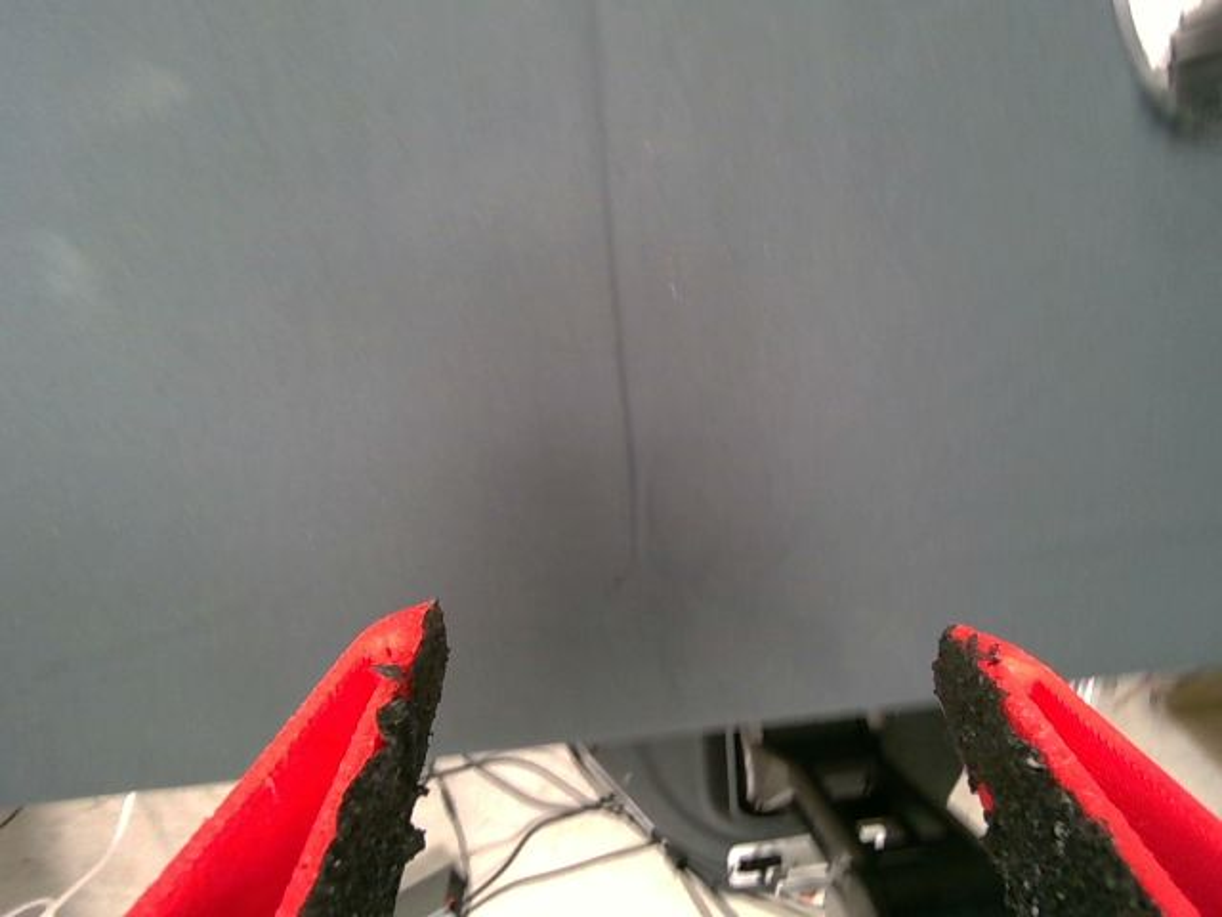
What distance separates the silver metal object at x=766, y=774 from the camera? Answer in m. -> about 0.872 m
